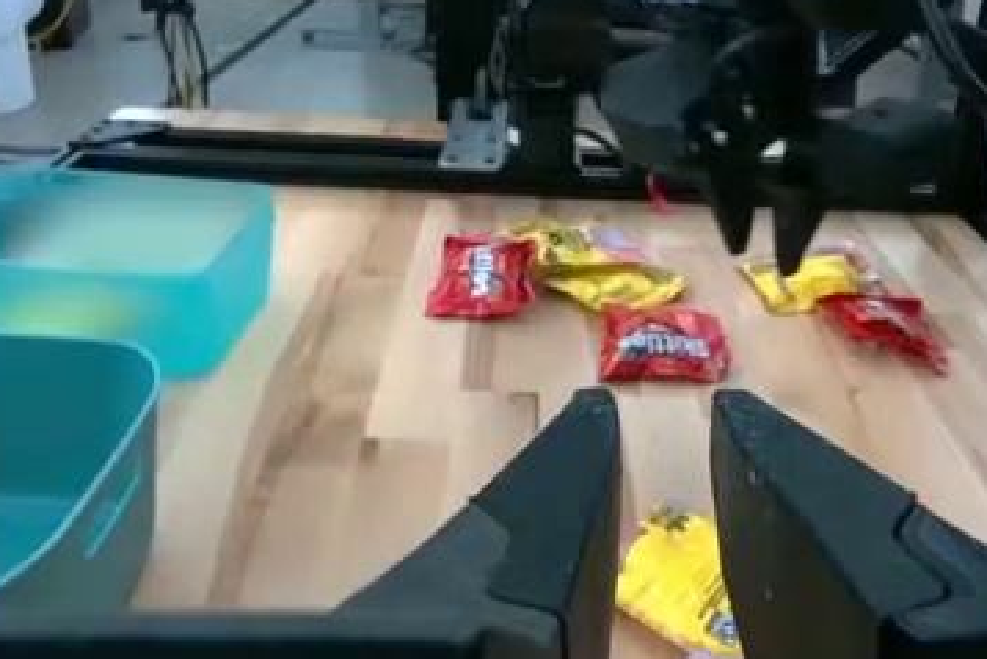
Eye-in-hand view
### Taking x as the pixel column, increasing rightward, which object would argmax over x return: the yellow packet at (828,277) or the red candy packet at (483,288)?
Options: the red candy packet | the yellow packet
the yellow packet

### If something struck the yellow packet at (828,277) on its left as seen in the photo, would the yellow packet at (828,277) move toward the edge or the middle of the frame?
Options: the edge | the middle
the edge

